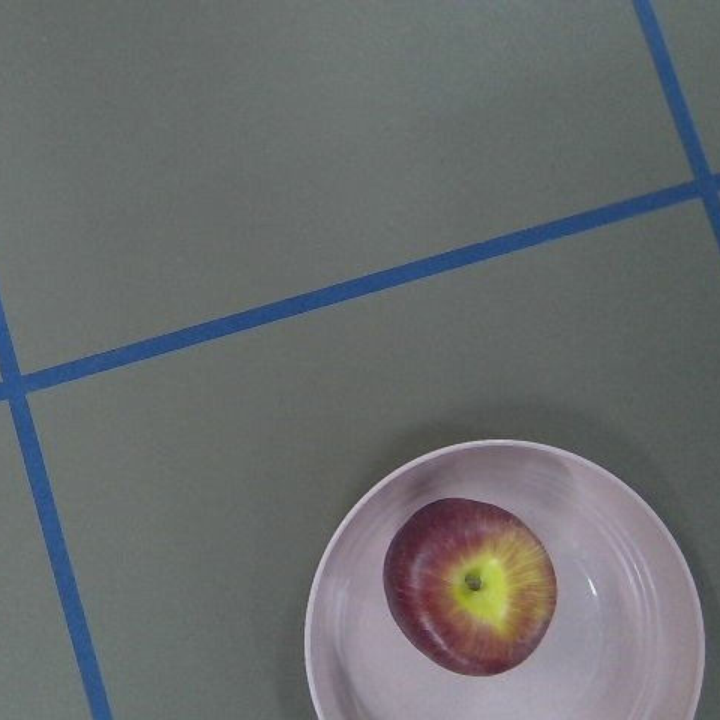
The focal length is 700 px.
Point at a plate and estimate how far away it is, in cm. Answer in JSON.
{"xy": [647, 630], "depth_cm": 36.1}
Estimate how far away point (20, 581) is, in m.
0.373
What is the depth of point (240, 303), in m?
0.387
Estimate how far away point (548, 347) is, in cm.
38.5
